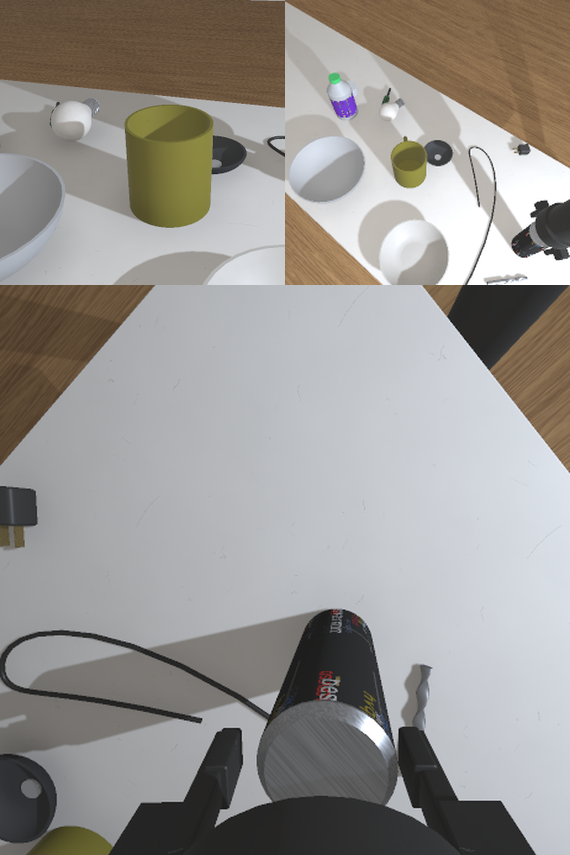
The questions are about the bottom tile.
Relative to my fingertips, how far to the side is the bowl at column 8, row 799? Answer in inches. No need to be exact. Left: 11 inches.
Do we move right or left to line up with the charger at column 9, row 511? Left.
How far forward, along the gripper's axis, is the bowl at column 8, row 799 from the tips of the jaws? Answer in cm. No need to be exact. 14 centimeters.
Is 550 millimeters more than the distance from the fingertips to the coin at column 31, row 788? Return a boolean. True
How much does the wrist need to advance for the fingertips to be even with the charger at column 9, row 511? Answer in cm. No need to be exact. 12 centimeters.
